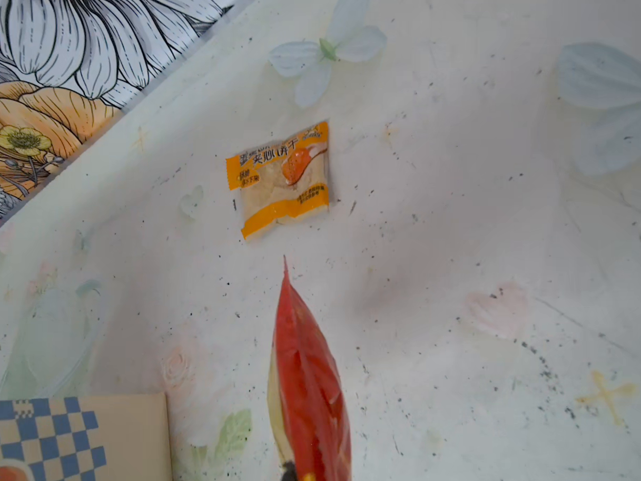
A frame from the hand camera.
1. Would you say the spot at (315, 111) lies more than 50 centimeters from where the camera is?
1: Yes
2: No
2: No
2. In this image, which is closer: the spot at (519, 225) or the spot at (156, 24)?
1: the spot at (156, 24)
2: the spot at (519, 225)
2: the spot at (519, 225)
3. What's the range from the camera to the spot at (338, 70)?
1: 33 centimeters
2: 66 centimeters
1: 33 centimeters
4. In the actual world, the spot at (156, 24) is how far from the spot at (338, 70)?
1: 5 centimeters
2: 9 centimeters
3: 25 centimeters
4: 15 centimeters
3: 25 centimeters
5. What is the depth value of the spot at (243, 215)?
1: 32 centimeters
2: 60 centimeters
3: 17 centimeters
1: 32 centimeters
